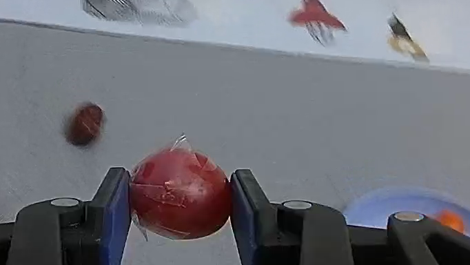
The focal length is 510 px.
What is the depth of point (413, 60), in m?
0.62
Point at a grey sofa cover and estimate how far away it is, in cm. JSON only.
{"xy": [337, 121], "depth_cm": 46.8}
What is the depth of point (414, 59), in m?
0.62
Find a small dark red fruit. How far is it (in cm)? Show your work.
Position in the image: (85, 124)
Endpoints: (75, 146), (96, 104)
Size in pixels = sqrt((96 - 75)^2 + (146 - 104)^2) = 47 px
True size ≈ 3.4 cm
Depth = focal length * true size / size in pixels = 510 * 3.4 / 47 = 36.9 cm
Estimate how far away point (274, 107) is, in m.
0.46
